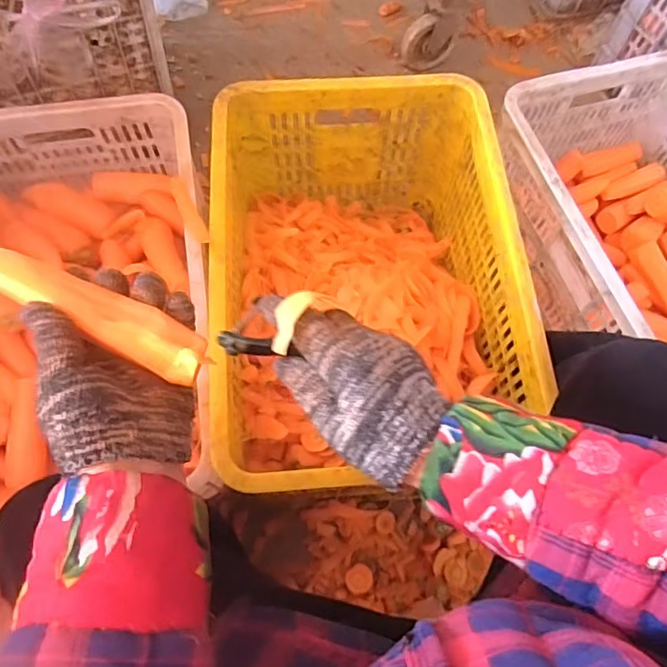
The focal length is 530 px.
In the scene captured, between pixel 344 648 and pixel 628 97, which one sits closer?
pixel 344 648

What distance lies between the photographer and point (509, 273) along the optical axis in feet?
2.085

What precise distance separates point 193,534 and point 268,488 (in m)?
0.245

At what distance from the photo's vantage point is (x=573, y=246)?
686 mm

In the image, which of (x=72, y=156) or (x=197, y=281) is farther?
(x=72, y=156)

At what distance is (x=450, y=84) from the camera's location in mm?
729

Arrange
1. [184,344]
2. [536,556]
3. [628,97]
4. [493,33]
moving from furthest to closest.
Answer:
[493,33] → [628,97] → [184,344] → [536,556]

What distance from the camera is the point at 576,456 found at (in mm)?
275

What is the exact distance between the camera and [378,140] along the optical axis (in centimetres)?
81.2

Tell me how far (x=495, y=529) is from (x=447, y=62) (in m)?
1.133

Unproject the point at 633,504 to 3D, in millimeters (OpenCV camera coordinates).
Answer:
(143, 81, 253)

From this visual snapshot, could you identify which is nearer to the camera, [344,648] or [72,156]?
[344,648]

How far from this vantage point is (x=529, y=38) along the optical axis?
117.2cm

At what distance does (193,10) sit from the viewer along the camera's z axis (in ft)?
3.870

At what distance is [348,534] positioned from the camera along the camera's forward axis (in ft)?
2.530

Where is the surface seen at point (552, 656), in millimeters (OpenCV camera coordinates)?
(89, 131, 216)

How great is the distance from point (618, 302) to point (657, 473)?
0.408 metres

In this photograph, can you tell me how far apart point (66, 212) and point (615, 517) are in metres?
0.766

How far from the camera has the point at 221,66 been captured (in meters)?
1.137

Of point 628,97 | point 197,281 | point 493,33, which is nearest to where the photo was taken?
point 197,281

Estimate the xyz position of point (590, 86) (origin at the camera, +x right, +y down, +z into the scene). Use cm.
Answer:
(37.7, -36.2, 78.3)

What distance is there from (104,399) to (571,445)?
0.248 meters

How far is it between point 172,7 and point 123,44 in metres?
0.476
